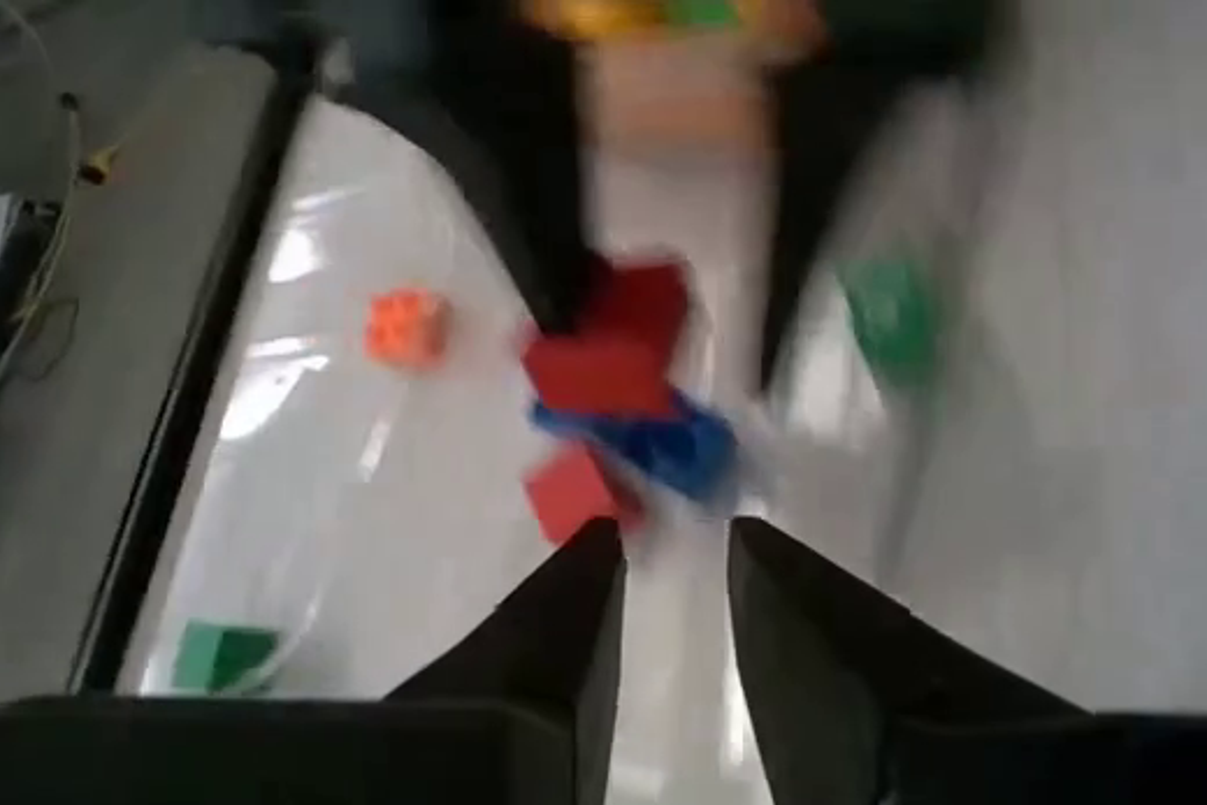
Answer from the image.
Question: Report the depth value at the small red block near (x=579, y=495).
Answer: 272 millimetres

Question: How wide is the orange block near (x=407, y=312), so I know how far to open the claw?
Answer: 39 millimetres

